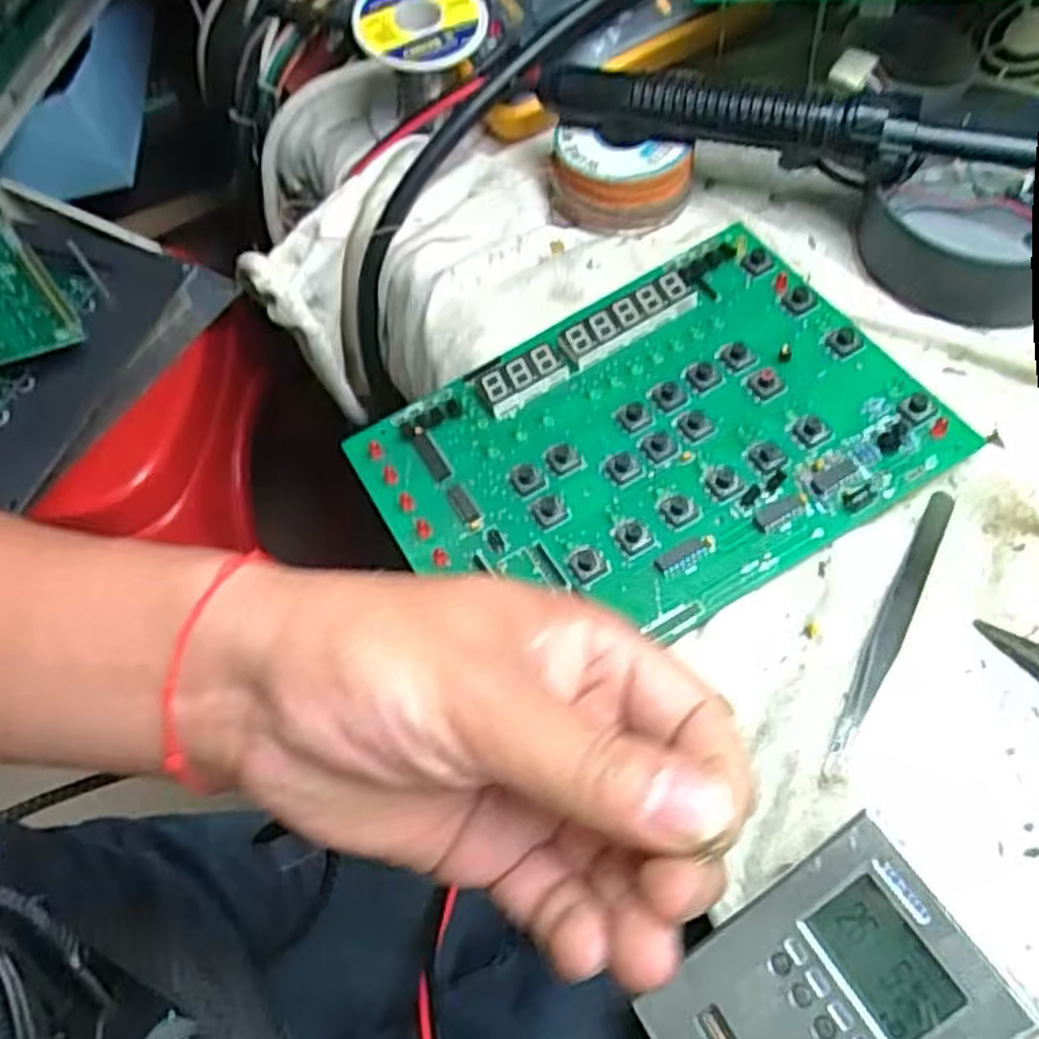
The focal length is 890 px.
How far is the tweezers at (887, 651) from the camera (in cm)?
32.9
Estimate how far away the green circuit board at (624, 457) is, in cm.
36.9
